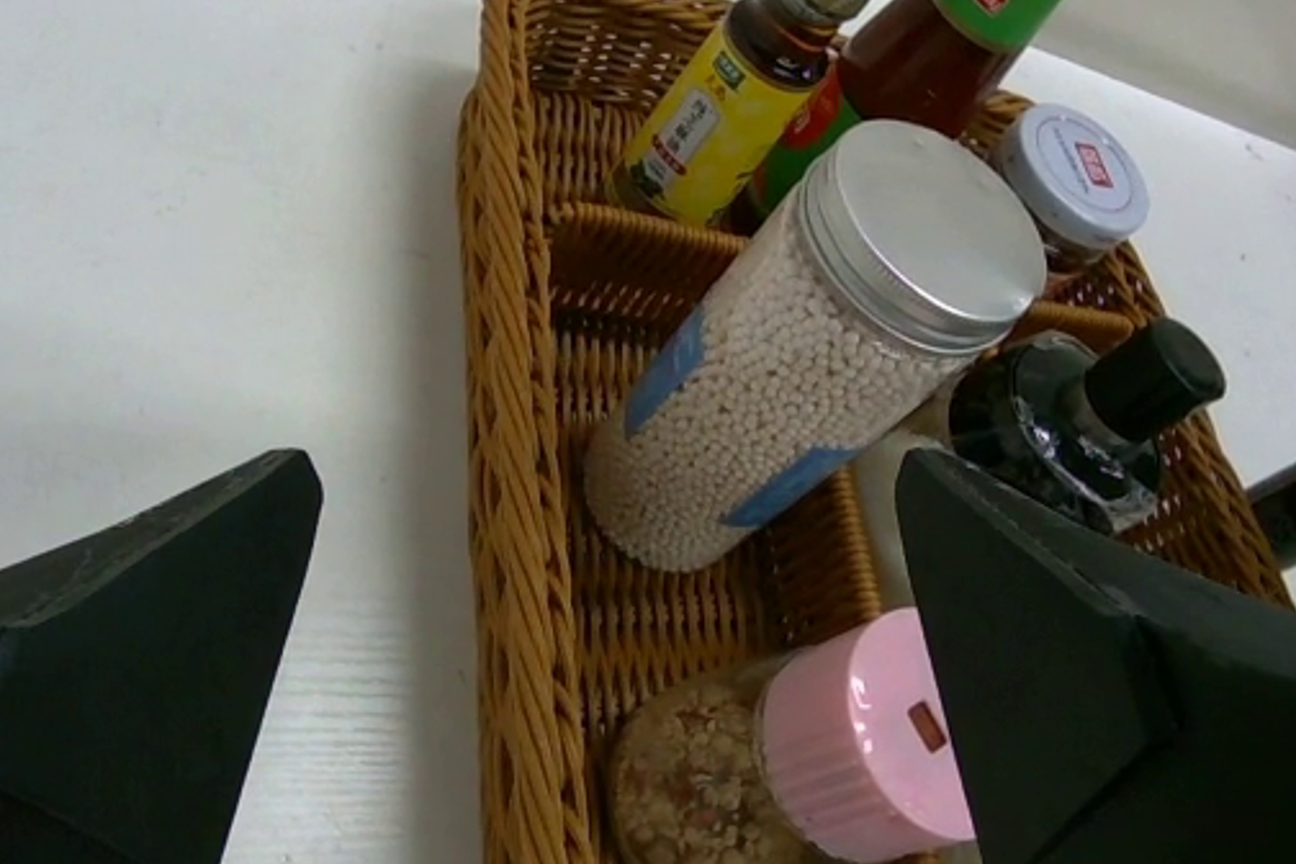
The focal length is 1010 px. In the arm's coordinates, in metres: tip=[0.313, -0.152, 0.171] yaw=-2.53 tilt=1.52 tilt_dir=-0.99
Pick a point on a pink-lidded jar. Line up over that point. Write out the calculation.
Pink-lidded jar: at (788, 772)
Spot straight below the gripper: (360, 743)
Error right in the picture ≈ 0.072 m
Error up in the picture ≈ -0.021 m
Picture right, in the arm's axes = (cos(yaw), sin(yaw)) = (cos(-2.53), sin(-2.53)) = (-0.819, -0.574)
Picture up, in the arm's axes = (-sin(yaw), cos(yaw)) = (0.574, -0.819)
Move = error right · picture right + error up · picture up = 0.072 · (-0.819, -0.574) + (-0.021) · (0.574, -0.819) = (-0.071, -0.024) m
New position = tip + move = (0.313, -0.152) + (-0.071, -0.024) = (0.242, -0.176) m
Distance to move = √((-0.071)² + (-0.024)²) = 0.075 m
Lined up before moving (within 0.02 m)? 0.075 ≥ 0.02, so no
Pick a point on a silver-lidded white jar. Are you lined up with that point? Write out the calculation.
Silver-lidded white jar: at (896, 263)
Spot straight below the gripper: (360, 743)
Error right in the picture ≈ 0.064 m
Error up in the picture ≈ 0.064 m
Picture right, in the arm's axes = (cos(yaw), sin(yaw)) = (cos(-2.53), sin(-2.53)) = (-0.819, -0.574)
Picture up, in the arm's axes = (-sin(yaw), cos(yaw)) = (0.574, -0.819)
Move = error right · picture right + error up · picture up = 0.064 · (-0.819, -0.574) + 0.064 · (0.574, -0.819) = (-0.016, -0.089) m
New position = tip + move = (0.313, -0.152) + (-0.016, -0.089) = (0.297, -0.241) m
Distance to move = √((-0.016)² + (-0.089)²) = 0.090 m
Lined up (within 0.02 m)? 0.090 ≥ 0.02, so no
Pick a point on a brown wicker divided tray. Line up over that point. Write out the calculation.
Brown wicker divided tray: at (577, 284)
Spot straight below the gripper: (360, 743)
Error right in the picture ≈ 0.043 m
Error up in the picture ≈ 0.148 m
Picture right, in the arm's axes = (cos(yaw), sin(yaw)) = (cos(-2.53), sin(-2.53)) = (-0.819, -0.574)
Picture up, in the arm's axes = (-sin(yaw), cos(yaw)) = (0.574, -0.819)
Move = error right · picture right + error up · picture up = 0.043 · (-0.819, -0.574) + 0.148 · (0.574, -0.819) = (0.050, -0.146) m
New position = tip + move = (0.313, -0.152) + (0.050, -0.146) = (0.363, -0.298) m
Distance to move = √(0.050² + (-0.146)²) = 0.154 m
Lined up before moving (within 0.02 m)? 0.154 ≥ 0.02, so no
